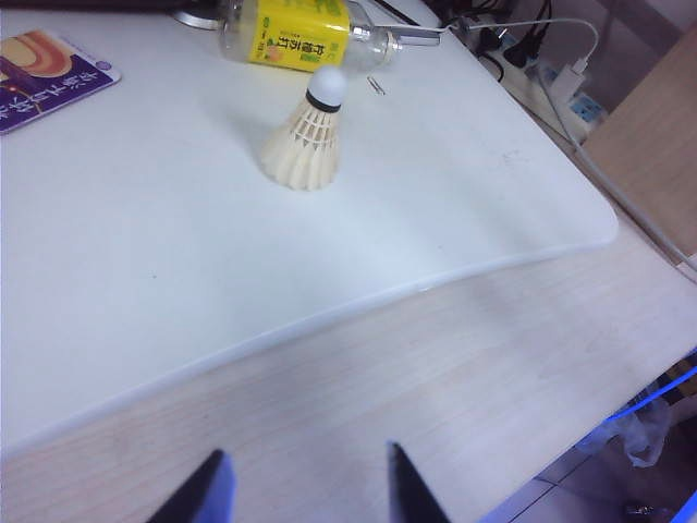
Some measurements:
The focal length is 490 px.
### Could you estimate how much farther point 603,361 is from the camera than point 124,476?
20.5 centimetres

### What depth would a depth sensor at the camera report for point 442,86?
56.4 centimetres

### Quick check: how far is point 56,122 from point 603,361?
50.2 centimetres

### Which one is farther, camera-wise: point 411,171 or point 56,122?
point 411,171

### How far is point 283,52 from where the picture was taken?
44.3 centimetres

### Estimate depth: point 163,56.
41.2 centimetres

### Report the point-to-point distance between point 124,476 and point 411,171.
31.8 centimetres

